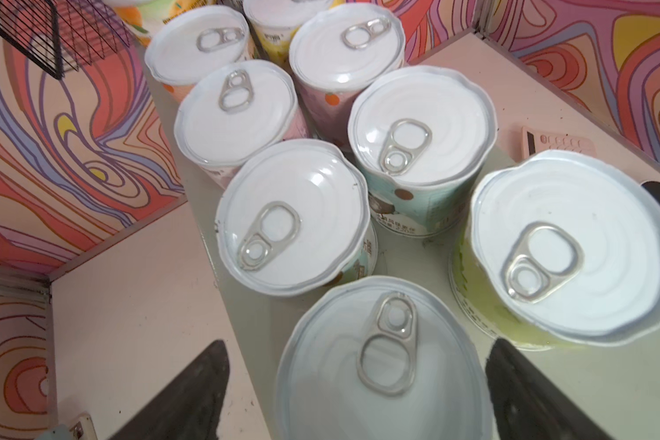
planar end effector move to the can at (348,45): 0.2 cm left; 8.1 cm up.
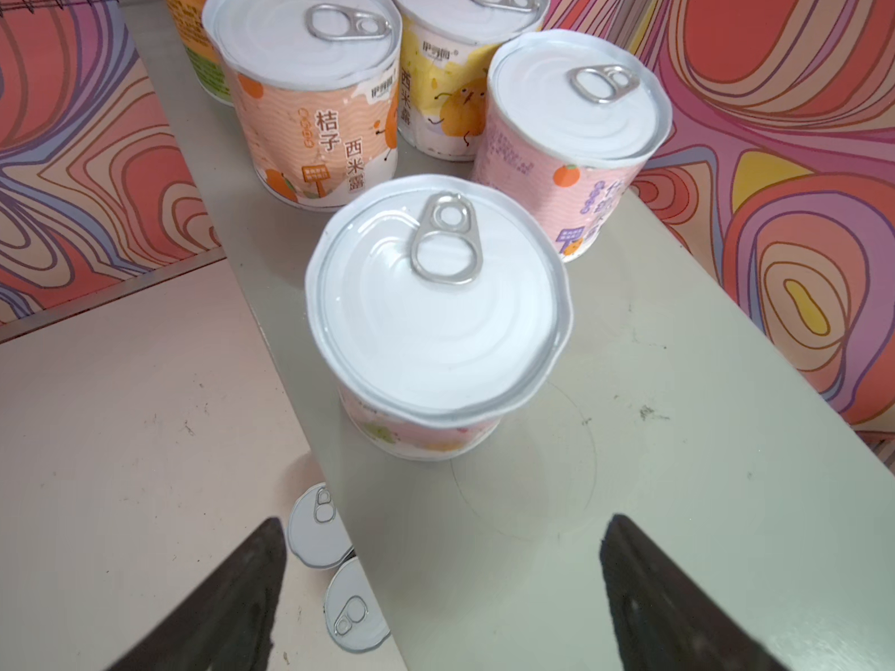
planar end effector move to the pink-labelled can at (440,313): 0.1 cm right; 4.3 cm up.
